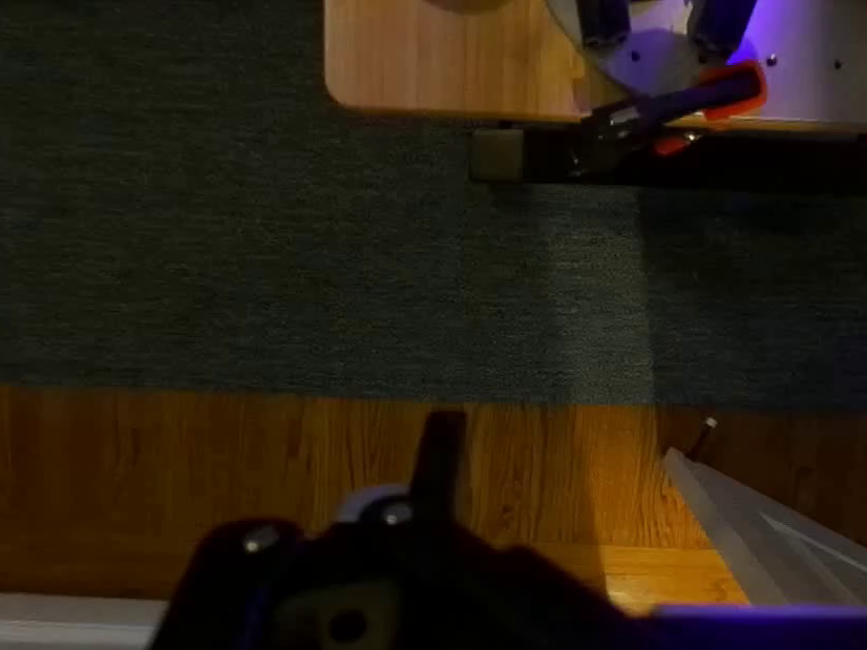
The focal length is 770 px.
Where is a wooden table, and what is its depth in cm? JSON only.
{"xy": [459, 63], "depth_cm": 47.1}
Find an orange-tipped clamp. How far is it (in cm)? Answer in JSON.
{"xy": [667, 106], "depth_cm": 43.8}
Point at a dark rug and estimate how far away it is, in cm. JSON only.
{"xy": [227, 242], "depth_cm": 131.6}
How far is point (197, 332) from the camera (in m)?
1.336
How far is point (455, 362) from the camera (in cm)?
134.9
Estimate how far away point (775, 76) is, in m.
0.459
